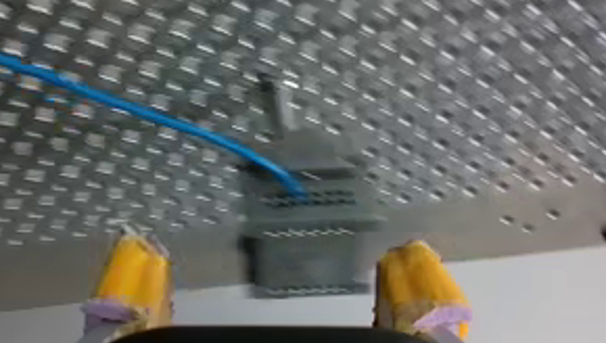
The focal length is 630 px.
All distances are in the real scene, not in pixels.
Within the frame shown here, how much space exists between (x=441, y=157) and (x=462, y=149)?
0.012 m

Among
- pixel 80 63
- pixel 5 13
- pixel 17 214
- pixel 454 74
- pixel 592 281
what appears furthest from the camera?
pixel 592 281

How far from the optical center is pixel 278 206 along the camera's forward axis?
21.9cm

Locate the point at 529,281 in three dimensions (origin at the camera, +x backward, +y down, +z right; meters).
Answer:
(-0.960, 0.163, 0.335)

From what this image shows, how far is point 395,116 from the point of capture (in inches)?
13.64

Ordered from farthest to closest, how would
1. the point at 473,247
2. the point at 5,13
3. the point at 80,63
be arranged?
1. the point at 473,247
2. the point at 80,63
3. the point at 5,13

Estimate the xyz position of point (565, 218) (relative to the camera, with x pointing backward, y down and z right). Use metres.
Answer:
(-0.420, 0.030, 0.169)

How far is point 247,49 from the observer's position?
1.011 feet

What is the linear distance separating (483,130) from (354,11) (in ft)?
0.363

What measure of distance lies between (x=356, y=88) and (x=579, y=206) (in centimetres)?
18.1

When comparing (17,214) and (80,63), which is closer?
(80,63)

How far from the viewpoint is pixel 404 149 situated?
366 millimetres

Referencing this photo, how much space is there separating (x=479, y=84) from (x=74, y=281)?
0.926ft

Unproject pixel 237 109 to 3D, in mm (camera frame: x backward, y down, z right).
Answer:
(-332, -33, -35)

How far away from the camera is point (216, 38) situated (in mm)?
302

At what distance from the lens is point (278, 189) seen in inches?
8.58

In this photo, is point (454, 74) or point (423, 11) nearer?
point (423, 11)

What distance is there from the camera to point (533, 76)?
13.34 inches

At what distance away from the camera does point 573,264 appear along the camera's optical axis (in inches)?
38.59

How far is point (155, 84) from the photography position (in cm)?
31.6

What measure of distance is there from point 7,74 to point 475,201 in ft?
0.914

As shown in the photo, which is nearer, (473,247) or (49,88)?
(49,88)

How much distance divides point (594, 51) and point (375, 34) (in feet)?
0.381
